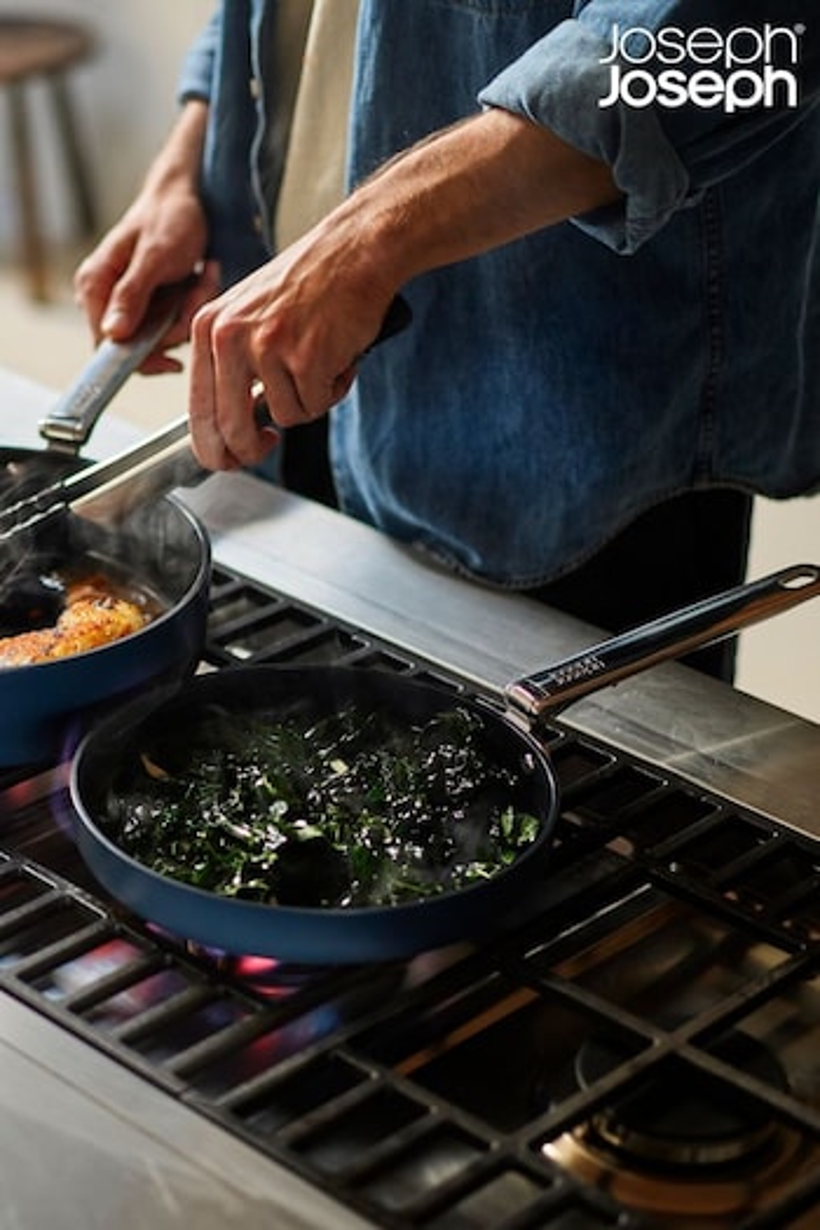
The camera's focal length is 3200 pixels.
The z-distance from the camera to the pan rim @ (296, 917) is 1.74 meters.
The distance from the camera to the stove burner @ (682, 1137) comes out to 1.70 meters.
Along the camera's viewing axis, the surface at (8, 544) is 2.11 meters out.
